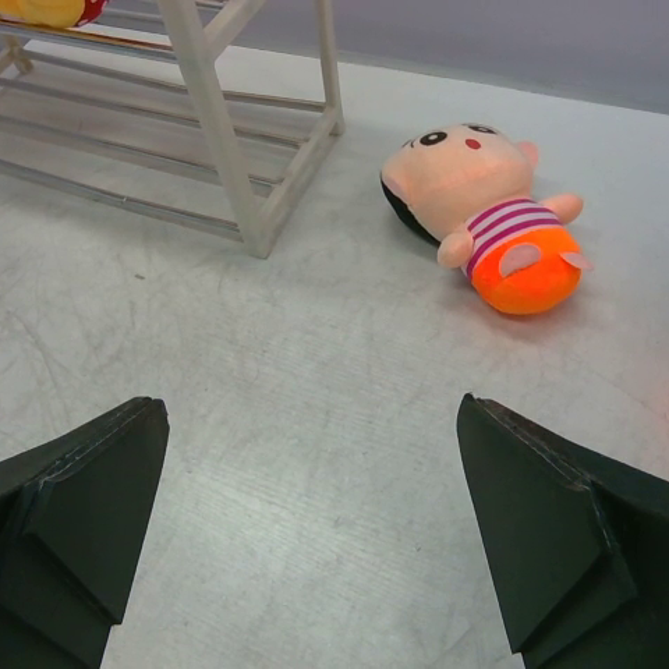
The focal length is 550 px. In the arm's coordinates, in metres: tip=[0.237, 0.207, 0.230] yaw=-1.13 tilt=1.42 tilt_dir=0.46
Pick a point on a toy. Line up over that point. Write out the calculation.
Toy: pixel (459, 181)
Spot straight below the gripper: (360, 556)
Error right in the picture ≈ 0.090 m
Error up in the picture ≈ 0.242 m
Picture right, in the arm's axes = (cos(yaw), sin(yaw)) = (cos(-1.13), sin(-1.13)) = (0.427, -0.904)
Picture up, in the arm's axes = (-sin(yaw), cos(yaw)) = (0.904, 0.427)
Move = error right × picture right + error up × picture up = 0.090 × (0.427, -0.904) + 0.242 × (0.904, 0.427) = (0.257, 0.022) m
Target = tip + move = (0.237, 0.207) + (0.257, 0.022) = (0.494, 0.229) m
Length of the move = √(0.257² + 0.022²) = 0.258 m
Lined up to begin with (within 0.02 m)? 0.258 ≥ 0.02, so no
